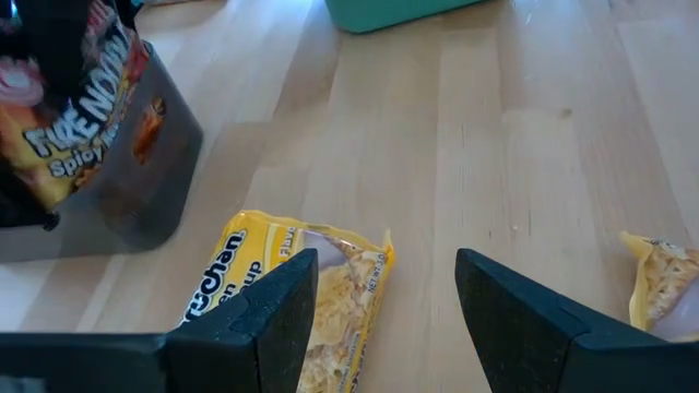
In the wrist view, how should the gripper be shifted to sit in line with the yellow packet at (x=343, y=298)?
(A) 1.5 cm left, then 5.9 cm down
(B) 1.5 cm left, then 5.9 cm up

(A)

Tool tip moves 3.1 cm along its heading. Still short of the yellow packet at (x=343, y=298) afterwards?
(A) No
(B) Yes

(B)

